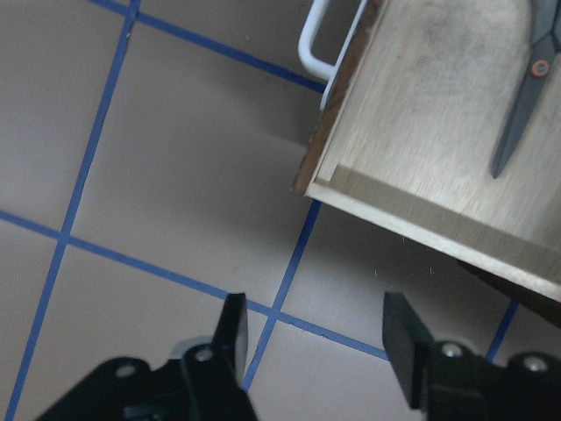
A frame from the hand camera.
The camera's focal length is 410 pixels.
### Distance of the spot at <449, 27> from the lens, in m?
0.303 metres

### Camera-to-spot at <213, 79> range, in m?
0.410 metres

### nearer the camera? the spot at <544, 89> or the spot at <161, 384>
the spot at <161, 384>

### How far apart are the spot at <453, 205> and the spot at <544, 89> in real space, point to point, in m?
0.108 metres

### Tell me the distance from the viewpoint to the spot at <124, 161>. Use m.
0.416 metres

